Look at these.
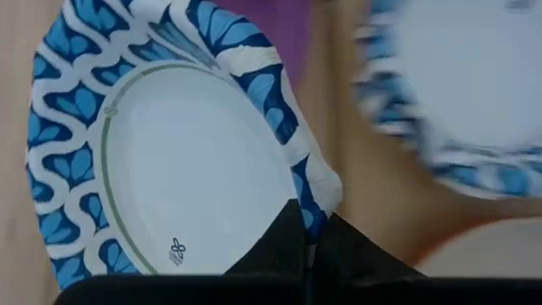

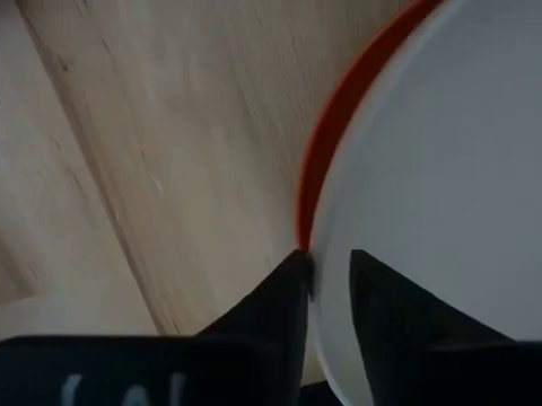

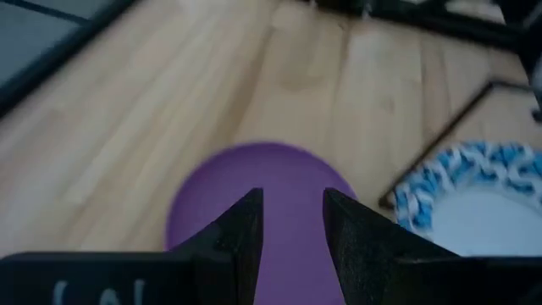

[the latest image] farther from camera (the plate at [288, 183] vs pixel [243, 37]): Pixel [243, 37].
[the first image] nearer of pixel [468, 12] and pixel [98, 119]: Pixel [98, 119].
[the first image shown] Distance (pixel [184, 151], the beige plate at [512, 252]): 25 cm.
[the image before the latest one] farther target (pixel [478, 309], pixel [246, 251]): Pixel [246, 251].
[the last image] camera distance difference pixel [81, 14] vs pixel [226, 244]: 185 cm.
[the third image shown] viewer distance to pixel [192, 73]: 41 cm.
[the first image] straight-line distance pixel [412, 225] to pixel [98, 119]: 21 cm.
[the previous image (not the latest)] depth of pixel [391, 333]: 7 cm.
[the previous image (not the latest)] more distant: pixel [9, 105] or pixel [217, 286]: Pixel [217, 286].
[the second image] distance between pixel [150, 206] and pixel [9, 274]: 10 cm.
